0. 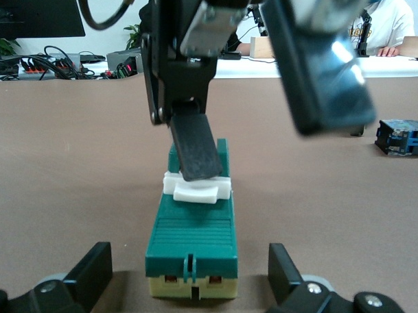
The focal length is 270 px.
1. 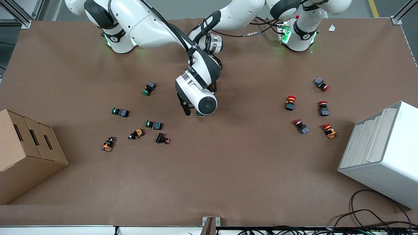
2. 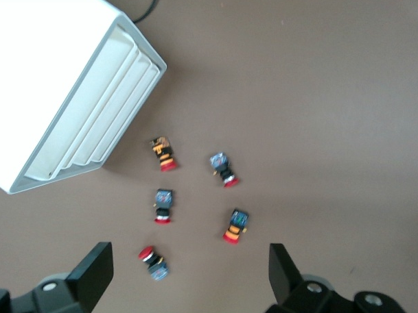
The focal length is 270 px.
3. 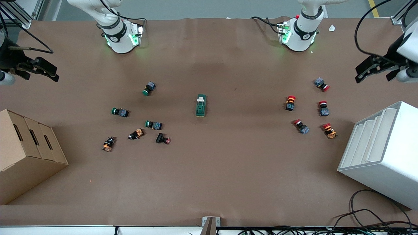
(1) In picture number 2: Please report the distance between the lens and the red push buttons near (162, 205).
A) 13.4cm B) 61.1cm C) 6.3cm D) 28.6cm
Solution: B) 61.1cm
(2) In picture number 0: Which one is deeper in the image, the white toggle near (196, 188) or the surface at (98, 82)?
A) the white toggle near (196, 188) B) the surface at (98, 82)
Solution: B) the surface at (98, 82)
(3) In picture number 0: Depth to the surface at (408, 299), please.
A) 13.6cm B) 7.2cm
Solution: A) 13.6cm
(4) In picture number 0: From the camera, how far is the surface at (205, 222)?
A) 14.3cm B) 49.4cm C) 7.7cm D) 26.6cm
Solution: A) 14.3cm
